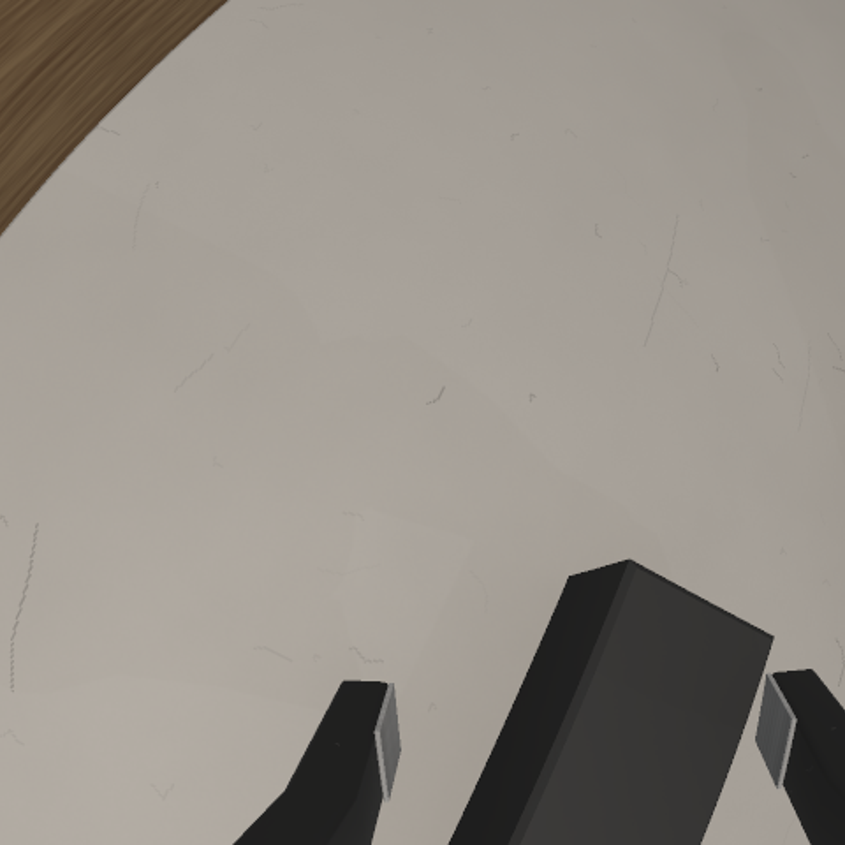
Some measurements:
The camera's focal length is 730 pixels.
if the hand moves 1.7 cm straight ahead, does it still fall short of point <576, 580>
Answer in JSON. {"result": true}
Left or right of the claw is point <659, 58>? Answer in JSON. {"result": "right"}
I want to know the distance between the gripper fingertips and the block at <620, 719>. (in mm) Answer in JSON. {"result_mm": 7}
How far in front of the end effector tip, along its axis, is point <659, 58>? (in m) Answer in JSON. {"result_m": 0.136}
